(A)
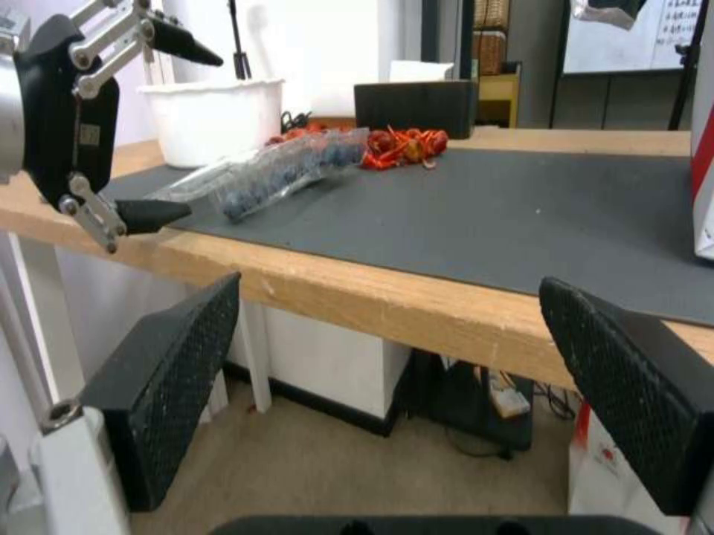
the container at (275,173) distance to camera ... 373 mm
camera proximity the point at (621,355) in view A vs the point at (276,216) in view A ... The point at (621,355) in view A
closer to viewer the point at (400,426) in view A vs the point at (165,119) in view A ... The point at (165,119) in view A
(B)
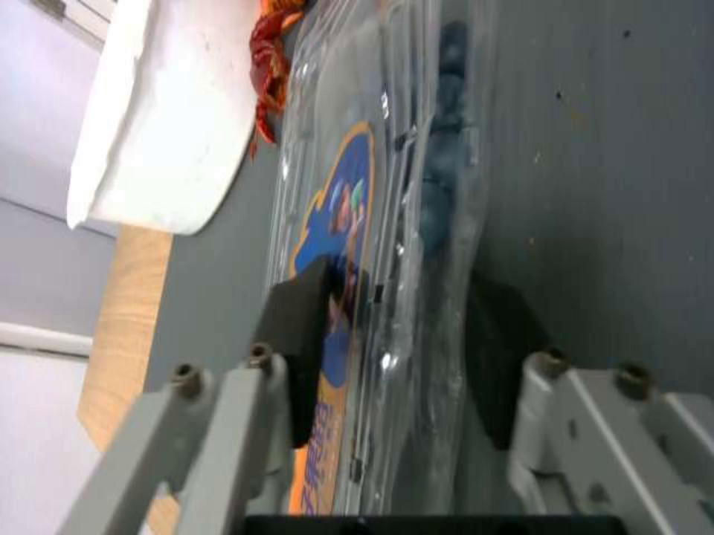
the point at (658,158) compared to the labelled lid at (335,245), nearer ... The point at (658,158)
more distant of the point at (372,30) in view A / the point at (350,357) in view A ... The point at (350,357) in view A
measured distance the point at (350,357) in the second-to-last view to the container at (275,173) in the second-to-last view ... 847 mm
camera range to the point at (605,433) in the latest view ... 63 mm
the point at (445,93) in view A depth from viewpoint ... 656 mm
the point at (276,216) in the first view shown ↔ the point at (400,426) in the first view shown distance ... 990 mm
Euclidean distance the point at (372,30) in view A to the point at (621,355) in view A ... 852 mm
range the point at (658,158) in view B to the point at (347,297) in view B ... 97 mm
